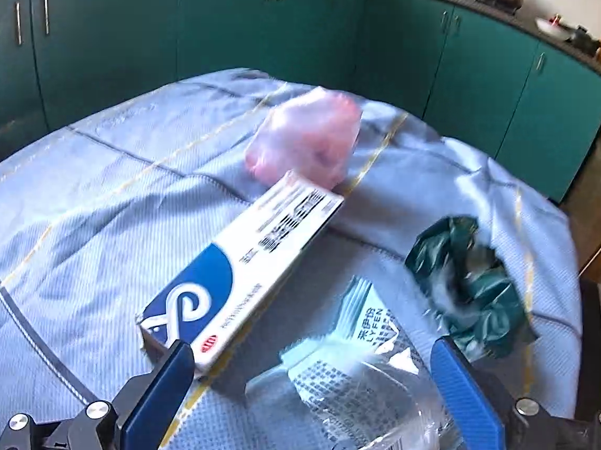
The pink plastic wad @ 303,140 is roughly 6.5 centimeters across.
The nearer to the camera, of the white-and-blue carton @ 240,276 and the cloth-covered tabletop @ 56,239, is the white-and-blue carton.
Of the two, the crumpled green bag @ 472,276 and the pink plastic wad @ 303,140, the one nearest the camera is the crumpled green bag.
